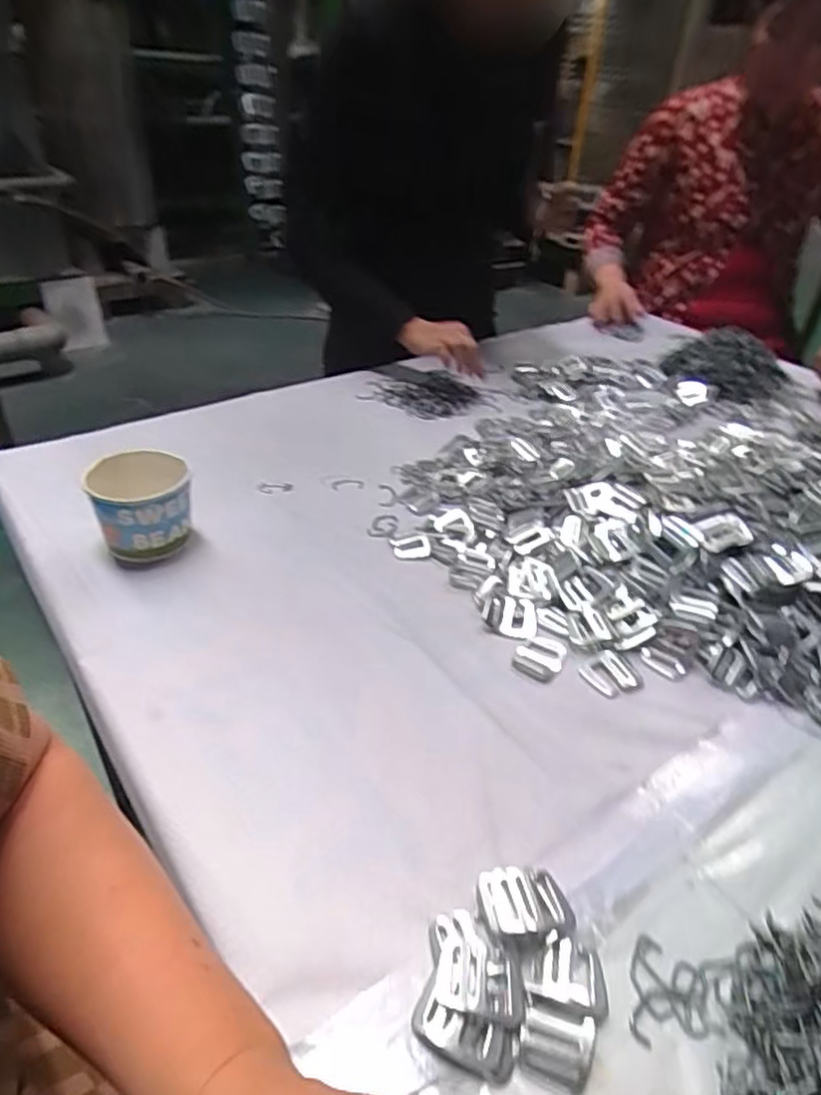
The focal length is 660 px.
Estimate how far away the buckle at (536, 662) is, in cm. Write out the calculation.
Opposite edges: (514, 651), (562, 667)
Real size ≈ 4.3 cm
Size in the image = sqrt((562 - 514)^2 + (667 - 651)^2) = 51 px
Distance from the camera = focal length * real size / size in the image = 660 * 4.3 / 51 = 55.6 cm
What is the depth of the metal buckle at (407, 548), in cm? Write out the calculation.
Opposite edges: (389, 545), (431, 545)
Real size ≈ 4.2 cm
Size in the image = 431 - 389 = 42 px
Distance from the camera = focal length * real size / size in the image = 660 * 4.2 / 42 = 66.0 cm
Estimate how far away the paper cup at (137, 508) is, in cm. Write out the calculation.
Opposite edges: (137, 450), (137, 567)
Real size ≈ 11.2 cm
Size in the image = 567 - 450 = 117 px
Distance from the camera = focal length * real size / size in the image = 660 * 11.2 / 117 = 63.2 cm
